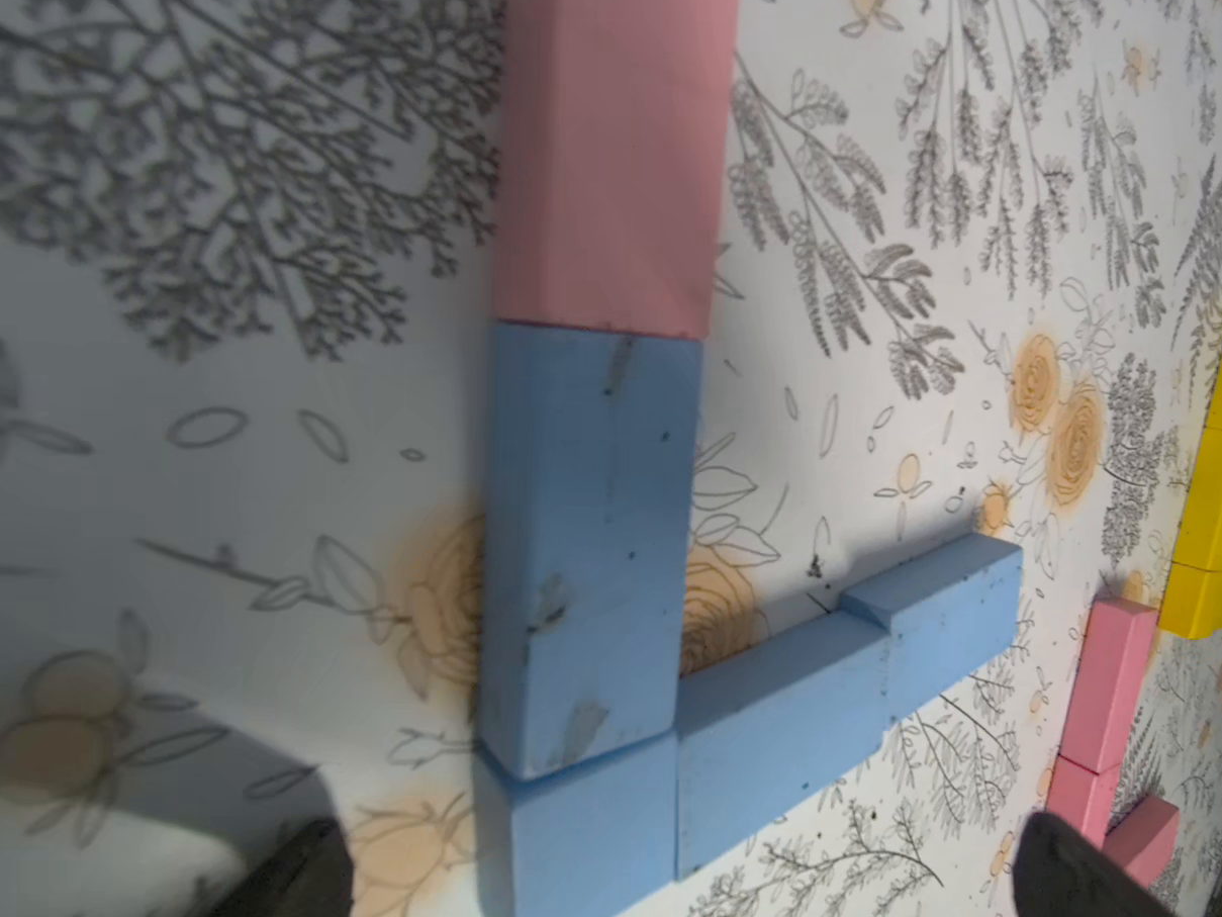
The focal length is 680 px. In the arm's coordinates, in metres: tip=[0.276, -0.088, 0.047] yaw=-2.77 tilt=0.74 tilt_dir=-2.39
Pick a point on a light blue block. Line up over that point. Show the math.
Light blue block: pixel (592, 445)
Spot straight below the gripper: (611, 789)
Error right in the image ≈ -0.002 m
Error up in the image ≈ 0.052 m
Image right, in the arm's axes = (cos(yaw), sin(yaw)) = (cos(-2.77), sin(-2.77)) = (-0.932, -0.363)
Image up, in the arm's axes = (-sin(yaw), cos(yaw)) = (0.363, -0.932)
Move = error right · image right + error up · image up = -0.002 · (-0.932, -0.363) + 0.052 · (0.363, -0.932) = (0.021, -0.048) m
Goal = tip + move = (0.276, -0.088) + (0.021, -0.048) = (0.297, -0.136) m
Length of the move = √(0.021² + (-0.048)²) = 0.052 m
Lined up to begin with (within 0.02 m)? 0.052 ≥ 0.02, so no
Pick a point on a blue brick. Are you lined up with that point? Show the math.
Blue brick: pixel (942, 601)
Spot straight below the gripper: (611, 789)
Error right in the image ≈ 0.094 m
Error up in the image ≈ 0.004 m
Image right, in the arm's axes = (cos(yaw), sin(yaw)) = (cos(-2.77), sin(-2.77)) = (-0.932, -0.363)
Image up, in the arm's axes = (-sin(yaw), cos(yaw)) = (0.363, -0.932)
Move = error right · image right + error up · image up = 0.094 · (-0.932, -0.363) + 0.004 · (0.363, -0.932) = (-0.086, -0.038) m
Goal = tip + move = (0.276, -0.088) + (-0.086, -0.038) = (0.190, -0.126) m
Length of the move = √((-0.086)² + (-0.038)²) = 0.094 m
Lined up (within 0.02 m)? 0.094 ≥ 0.02, so no
